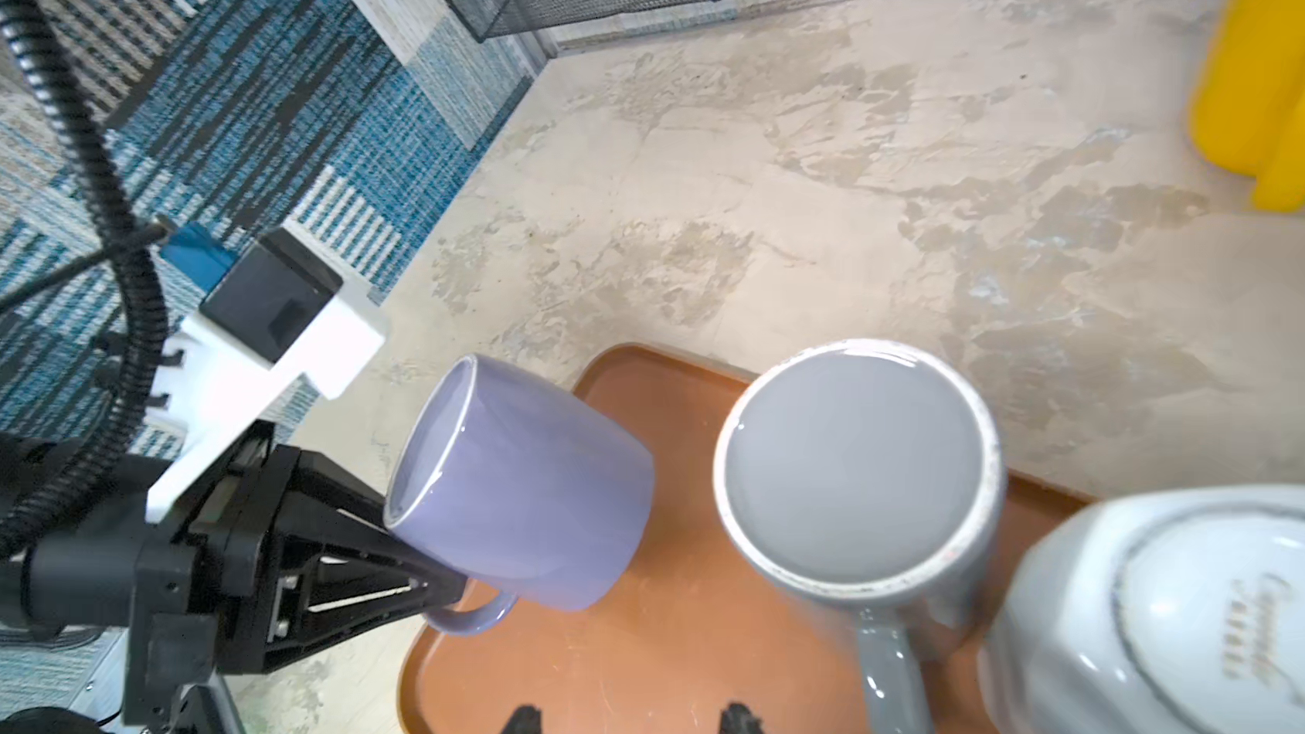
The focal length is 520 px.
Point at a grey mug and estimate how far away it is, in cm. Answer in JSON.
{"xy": [854, 469], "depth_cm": 14.6}
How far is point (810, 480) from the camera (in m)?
0.151
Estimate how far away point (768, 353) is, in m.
0.315
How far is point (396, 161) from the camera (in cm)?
63.3
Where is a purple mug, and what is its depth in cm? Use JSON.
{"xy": [529, 499], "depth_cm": 19.9}
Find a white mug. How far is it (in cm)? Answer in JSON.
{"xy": [1214, 644], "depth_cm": 10.0}
